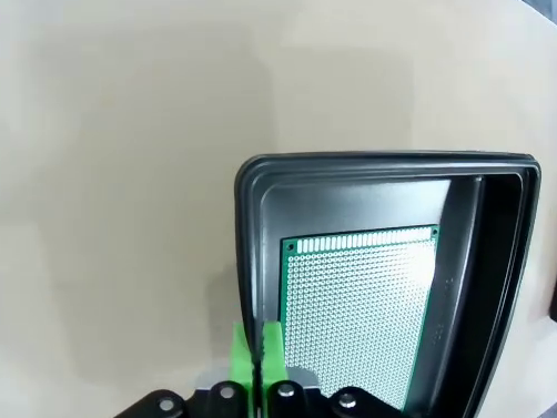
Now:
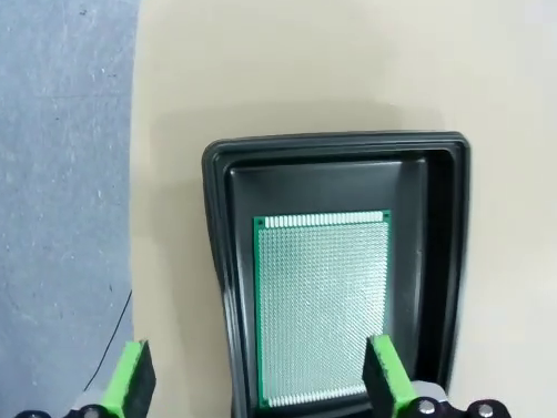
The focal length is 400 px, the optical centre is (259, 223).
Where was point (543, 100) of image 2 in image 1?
[342, 132]
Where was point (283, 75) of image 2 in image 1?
[4, 155]
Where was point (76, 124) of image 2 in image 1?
out of view
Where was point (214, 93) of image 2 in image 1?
out of view
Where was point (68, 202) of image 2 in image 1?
out of view
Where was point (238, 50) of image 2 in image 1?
out of view
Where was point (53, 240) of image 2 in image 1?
out of view
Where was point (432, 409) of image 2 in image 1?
on the gripper
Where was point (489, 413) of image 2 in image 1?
on the gripper
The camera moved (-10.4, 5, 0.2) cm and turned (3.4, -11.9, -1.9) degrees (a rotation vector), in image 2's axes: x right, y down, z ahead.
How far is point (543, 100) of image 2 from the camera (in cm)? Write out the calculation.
Match in image 1: (342, 132)
Lens distortion: too large to triangulate
Depth ≈ 23.4 cm
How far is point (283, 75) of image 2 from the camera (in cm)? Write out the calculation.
Match in image 1: (4, 155)
Lens distortion: too large to triangulate
Depth ≈ 20.0 cm
